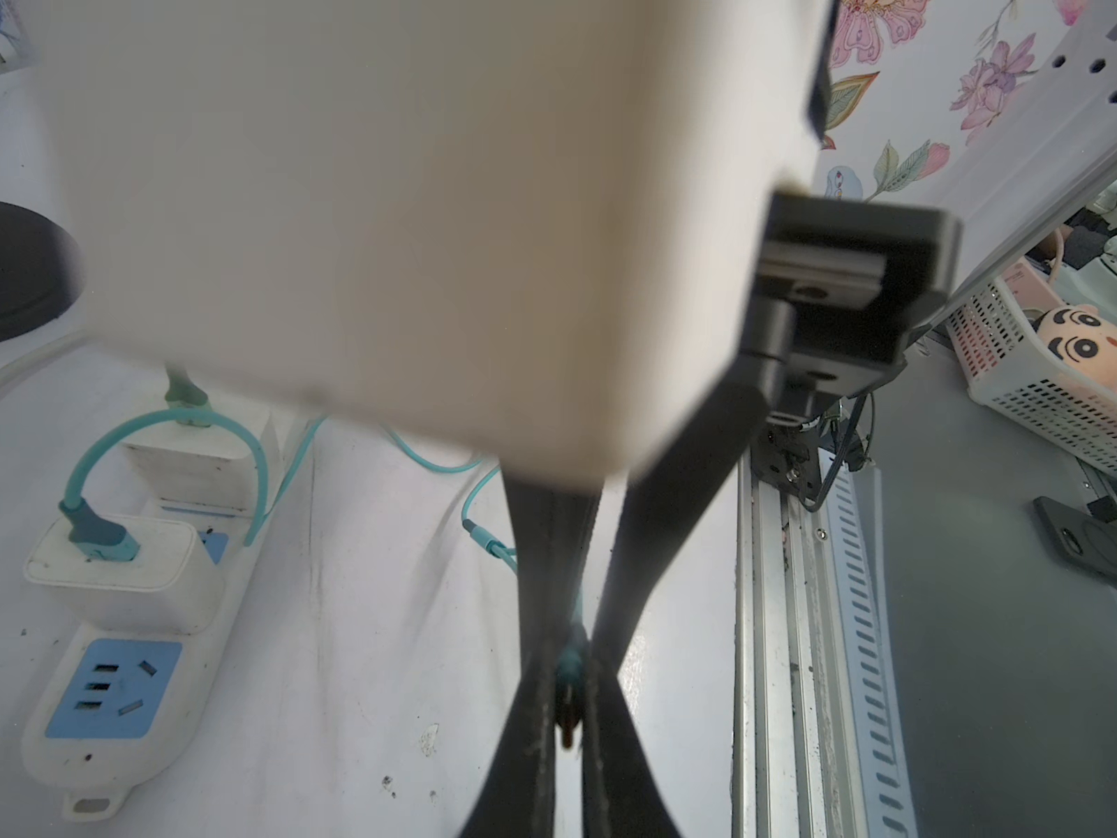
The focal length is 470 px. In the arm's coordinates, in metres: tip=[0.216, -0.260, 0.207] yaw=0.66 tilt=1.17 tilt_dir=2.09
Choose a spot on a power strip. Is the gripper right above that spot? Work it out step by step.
Power strip: at (114, 720)
Going straight down, the gripper lands at: (449, 755)
Offset right in the picture ≈ -0.138 m
Offset up in the picture ≈ 0.006 m
Picture right, in the arm's axes = (cos(yaw), sin(yaw)) = (cos(0.66), sin(0.66)) = (0.790, 0.613)
Picture up, in the arm's axes = (-sin(yaw), cos(yaw)) = (-0.613, 0.790)
Move = offset right · picture right + offset up · picture up = -0.138 · (0.790, 0.613) + 0.006 · (-0.613, 0.790) = (-0.113, -0.080) m
Goal = tip + move = (0.216, -0.260) + (-0.113, -0.080) = (0.103, -0.340) m
Distance to move = √((-0.113)² + (-0.080)²) = 0.138 m
Lined up (within 0.02 m)? 0.138 ≥ 0.02, so no
